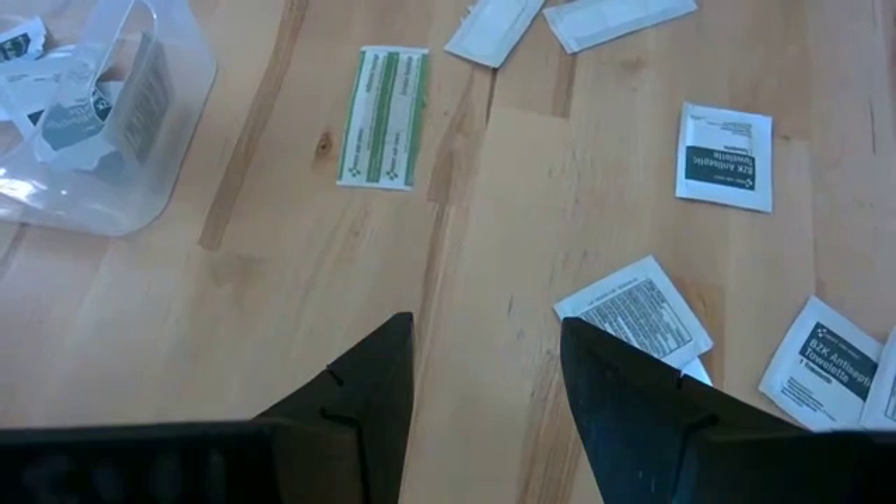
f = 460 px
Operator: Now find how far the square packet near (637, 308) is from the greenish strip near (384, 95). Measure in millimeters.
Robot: Around 174 mm.
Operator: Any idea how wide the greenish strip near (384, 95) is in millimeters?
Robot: Around 42 mm.
